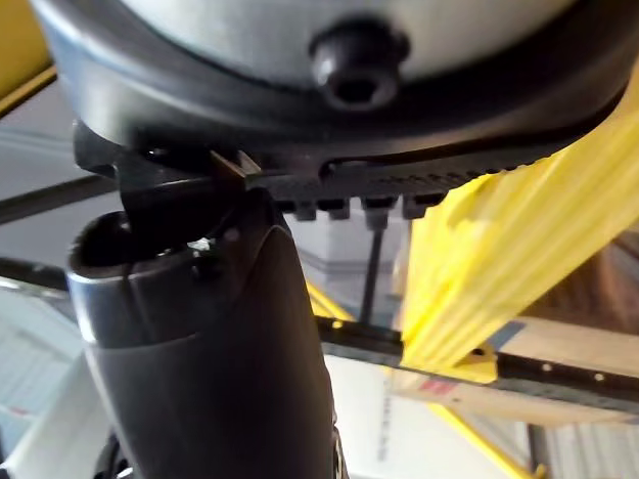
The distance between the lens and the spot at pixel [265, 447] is 6.4 centimeters.
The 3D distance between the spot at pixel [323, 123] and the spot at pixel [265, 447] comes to 6.6 centimeters.
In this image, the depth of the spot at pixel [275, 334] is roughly 6.3 centimeters.
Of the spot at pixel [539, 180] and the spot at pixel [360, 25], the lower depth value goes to the spot at pixel [360, 25].
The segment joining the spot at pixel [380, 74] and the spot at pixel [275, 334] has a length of 5.0 centimeters.
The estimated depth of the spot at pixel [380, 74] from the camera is 4.7 centimeters.
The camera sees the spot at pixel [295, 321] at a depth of 6.9 centimeters.
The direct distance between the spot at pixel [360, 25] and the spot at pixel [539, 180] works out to 8.9 centimeters.
